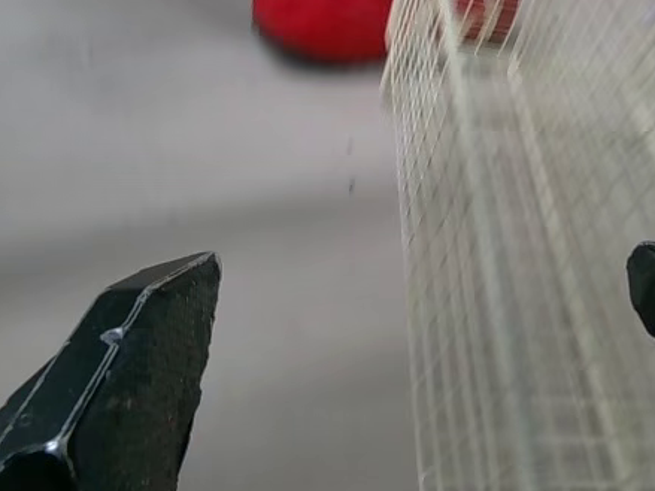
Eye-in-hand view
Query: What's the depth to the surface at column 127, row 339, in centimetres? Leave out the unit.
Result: 7.0
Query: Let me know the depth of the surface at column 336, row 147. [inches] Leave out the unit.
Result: 10.9
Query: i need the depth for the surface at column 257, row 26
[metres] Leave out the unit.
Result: 0.327
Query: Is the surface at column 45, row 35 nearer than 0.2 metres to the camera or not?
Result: no
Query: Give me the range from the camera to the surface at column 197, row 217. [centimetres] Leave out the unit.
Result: 24.2
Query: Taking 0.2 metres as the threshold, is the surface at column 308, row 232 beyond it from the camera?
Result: yes
